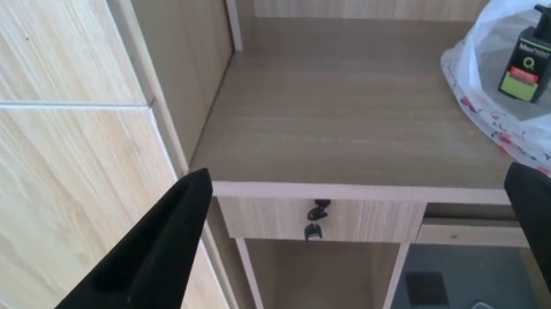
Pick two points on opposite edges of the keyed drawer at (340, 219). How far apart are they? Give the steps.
Real size ≈ 28.4 cm
Opposite edges: (224, 217), (420, 222)
Apparent size = √((420 − 224)² + (222 − 217)²) = 196 px
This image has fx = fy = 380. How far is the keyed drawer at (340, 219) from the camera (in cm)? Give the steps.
Distance = focal length × real size ÷ apparent size = 380 × 28.4 ÷ 196 = 55.1 cm
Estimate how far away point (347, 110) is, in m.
0.57
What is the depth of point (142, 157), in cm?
44.6
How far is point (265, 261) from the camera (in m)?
0.82
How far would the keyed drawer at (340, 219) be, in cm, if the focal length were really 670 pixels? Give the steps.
Distance = focal length × real size ÷ apparent size = 670 × 28.4 ÷ 196 = 97.1 cm
